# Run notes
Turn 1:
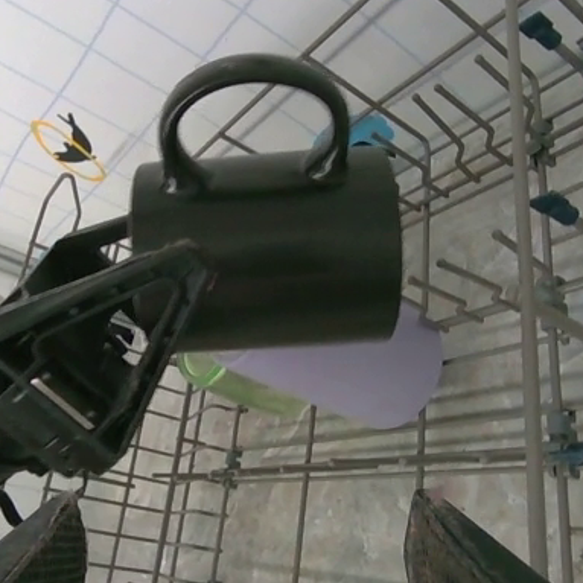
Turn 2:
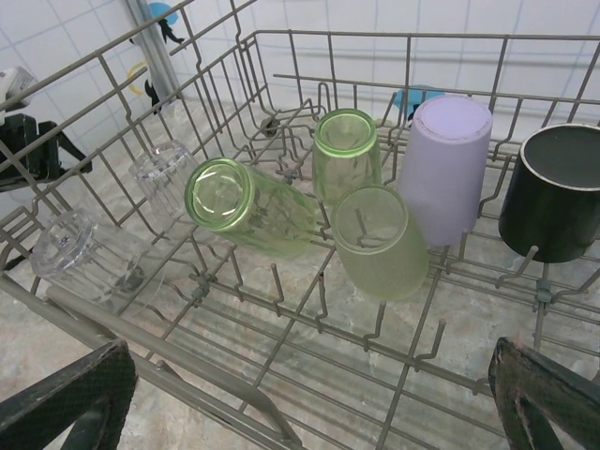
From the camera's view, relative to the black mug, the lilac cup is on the left.
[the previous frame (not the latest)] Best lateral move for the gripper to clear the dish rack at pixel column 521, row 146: left.
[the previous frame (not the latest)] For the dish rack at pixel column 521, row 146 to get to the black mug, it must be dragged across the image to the left.
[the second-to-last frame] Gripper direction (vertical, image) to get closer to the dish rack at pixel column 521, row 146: up.
